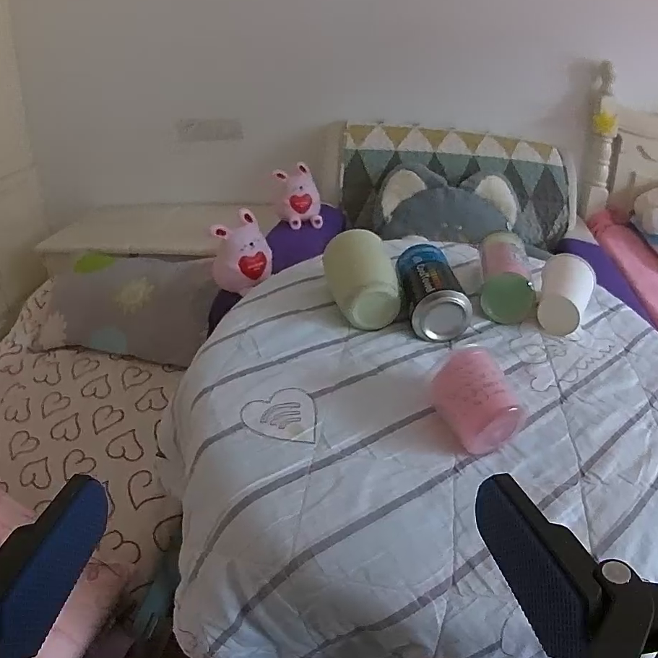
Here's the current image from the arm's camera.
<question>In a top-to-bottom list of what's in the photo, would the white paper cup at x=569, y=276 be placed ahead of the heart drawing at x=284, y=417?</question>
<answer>yes</answer>
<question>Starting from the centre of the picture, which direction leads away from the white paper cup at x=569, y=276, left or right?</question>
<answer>left</answer>
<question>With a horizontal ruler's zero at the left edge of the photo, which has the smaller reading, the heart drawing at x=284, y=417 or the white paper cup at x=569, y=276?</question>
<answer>the heart drawing</answer>
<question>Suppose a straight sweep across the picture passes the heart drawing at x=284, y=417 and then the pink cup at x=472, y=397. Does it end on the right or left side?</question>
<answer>right</answer>
